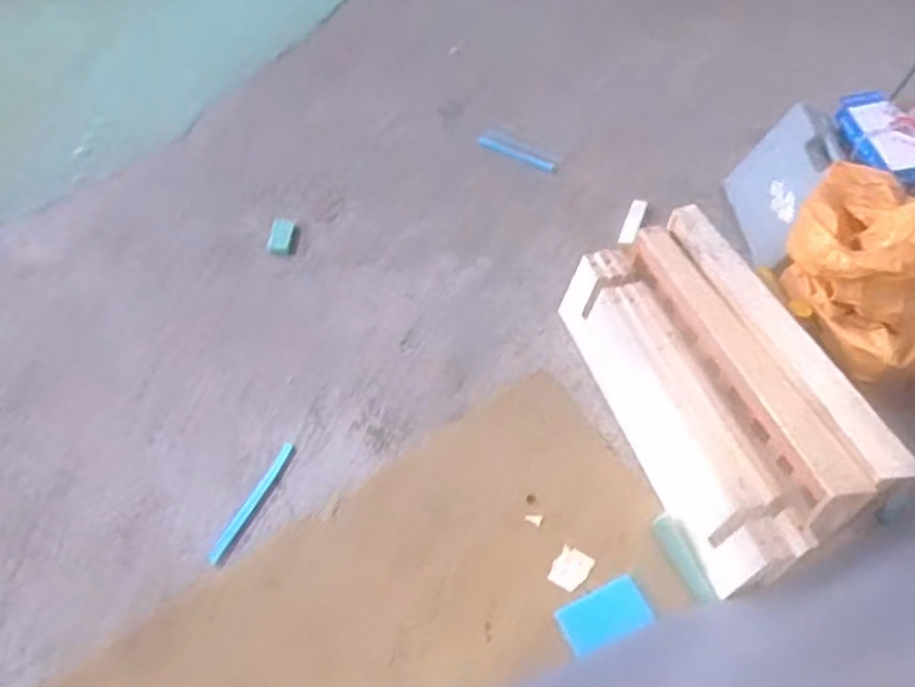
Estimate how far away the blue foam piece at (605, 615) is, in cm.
142.6
